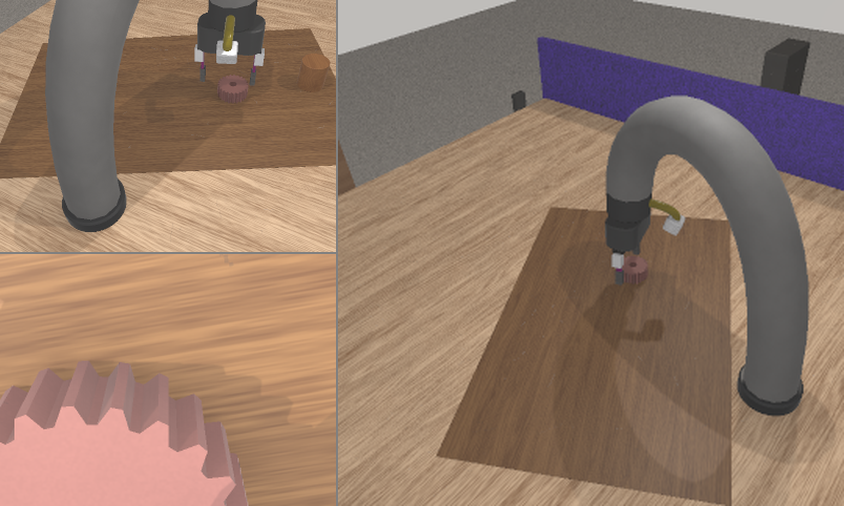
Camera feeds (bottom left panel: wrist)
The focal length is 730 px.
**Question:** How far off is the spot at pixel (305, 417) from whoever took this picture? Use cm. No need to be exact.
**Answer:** I'd say 14 cm.

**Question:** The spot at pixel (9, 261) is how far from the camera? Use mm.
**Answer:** I'd estimate 127 mm.

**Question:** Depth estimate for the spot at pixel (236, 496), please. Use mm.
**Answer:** 122 mm from the camera.

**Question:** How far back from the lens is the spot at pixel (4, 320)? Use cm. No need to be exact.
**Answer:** Approximately 13 cm.

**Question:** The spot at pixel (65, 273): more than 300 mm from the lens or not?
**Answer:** No

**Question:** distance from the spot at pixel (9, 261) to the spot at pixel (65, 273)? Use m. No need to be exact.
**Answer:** I'd say 0.01 m.

